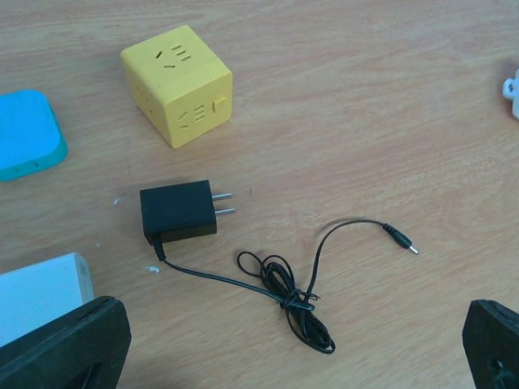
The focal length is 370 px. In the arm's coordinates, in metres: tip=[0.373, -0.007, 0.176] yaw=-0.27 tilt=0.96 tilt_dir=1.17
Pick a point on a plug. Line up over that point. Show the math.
Plug: pixel (179, 211)
Going straight down, the gripper lands at: (253, 359)
Error right in the picture ≈ -0.058 m
Error up in the picture ≈ 0.090 m
Picture right, in the arm's axes = (cos(yaw), sin(yaw)) = (cos(-0.27), sin(-0.27)) = (0.964, -0.267)
Picture up, in the arm's axes = (-sin(yaw), cos(yaw)) = (0.267, 0.964)
Move = error right · picture right + error up · picture up = -0.058 · (0.964, -0.267) + 0.090 · (0.267, 0.964) = (-0.032, 0.102) m
Goal = tip + move = (0.373, -0.007) + (-0.032, 0.102) = (0.341, 0.095) m
Length of the move = √((-0.032)² + 0.102²) = 0.107 m
Lined up to begin with (within 0.02 m)? 0.107 ≥ 0.02, so no
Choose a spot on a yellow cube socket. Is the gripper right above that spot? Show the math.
Yellow cube socket: pixel (177, 82)
Going straight down, the gripper lands at: (253, 359)
Error right in the picture ≈ -0.069 m
Error up in the picture ≈ 0.172 m
Picture right, in the arm's axes = (cos(yaw), sin(yaw)) = (cos(-0.27), sin(-0.27)) = (0.964, -0.267)
Picture up, in the arm's axes = (-sin(yaw), cos(yaw)) = (0.267, 0.964)
Move = error right · picture right + error up · picture up = -0.069 · (0.964, -0.267) + 0.172 · (0.267, 0.964) = (-0.021, 0.184) m
Goal = tip + move = (0.373, -0.007) + (-0.021, 0.184) = (0.352, 0.177) m
Length of the move = √((-0.021)² + 0.184²) = 0.185 m
Lined up (within 0.02 m)? 0.185 ≥ 0.02, so no
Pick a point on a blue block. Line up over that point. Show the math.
Blue block: pixel (28, 134)
Going straight down, the gripper lands at: (253, 359)
Error right in the picture ≈ -0.176 m
Error up in the picture ≈ 0.144 m
Picture right, in the arm's axes = (cos(yaw), sin(yaw)) = (cos(-0.27), sin(-0.27)) = (0.964, -0.267)
Picture up, in the arm's axes = (-sin(yaw), cos(yaw)) = (0.267, 0.964)
Move = error right · picture right + error up · picture up = -0.176 · (0.964, -0.267) + 0.144 · (0.267, 0.964) = (-0.131, 0.186) m
Goal = tip + move = (0.373, -0.007) + (-0.131, 0.186) = (0.242, 0.179) m
Length of the move = √((-0.131)² + 0.186²) = 0.228 m
Lined up to begin with (within 0.02 m)? 0.228 ≥ 0.02, so no
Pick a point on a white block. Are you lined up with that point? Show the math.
White block: pixel (41, 290)
Going straight down, the gripper lands at: (253, 359)
Error right in the picture ≈ -0.128 m
Error up in the picture ≈ 0.031 m
Picture right, in the arm's axes = (cos(yaw), sin(yaw)) = (cos(-0.27), sin(-0.27)) = (0.964, -0.267)
Picture up, in the arm's axes = (-sin(yaw), cos(yaw)) = (0.267, 0.964)
Move = error right · picture right + error up · picture up = -0.128 · (0.964, -0.267) + 0.031 · (0.267, 0.964) = (-0.115, 0.064) m
Goal = tip + move = (0.373, -0.007) + (-0.115, 0.064) = (0.258, 0.057) m
Length of the move = √((-0.115)² + 0.064²) = 0.132 m
Lined up (within 0.02 m)? 0.132 ≥ 0.02, so no
